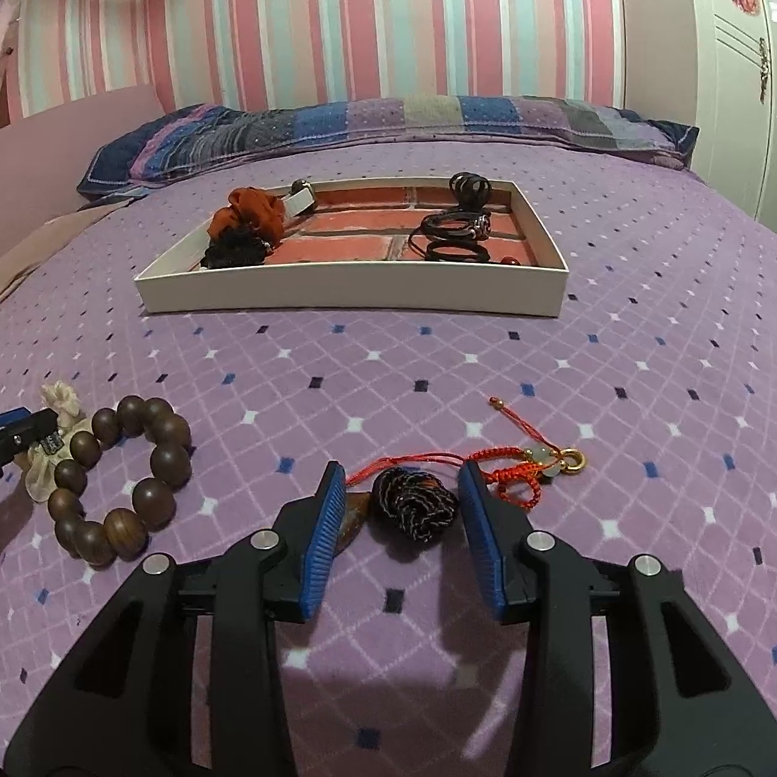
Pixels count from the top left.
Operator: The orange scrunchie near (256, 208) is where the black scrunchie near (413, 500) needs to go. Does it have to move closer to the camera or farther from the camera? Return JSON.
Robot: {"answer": "farther"}
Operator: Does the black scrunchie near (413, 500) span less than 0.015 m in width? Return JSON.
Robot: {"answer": false}
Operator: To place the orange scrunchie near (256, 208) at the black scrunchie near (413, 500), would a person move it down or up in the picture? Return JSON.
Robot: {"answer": "down"}
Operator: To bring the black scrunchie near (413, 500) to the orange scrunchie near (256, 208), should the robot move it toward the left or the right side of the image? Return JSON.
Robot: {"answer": "left"}
